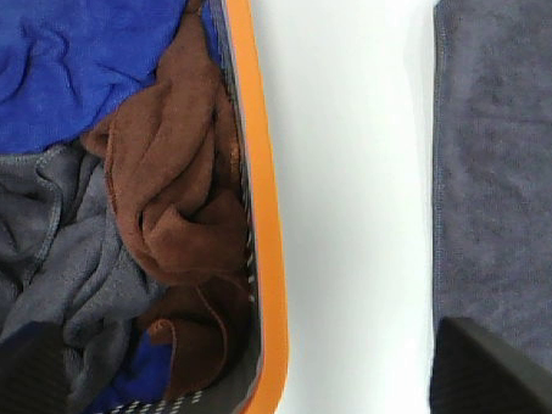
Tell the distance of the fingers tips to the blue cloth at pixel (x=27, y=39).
12.6 in
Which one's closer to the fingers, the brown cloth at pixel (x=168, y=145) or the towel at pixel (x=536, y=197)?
The brown cloth
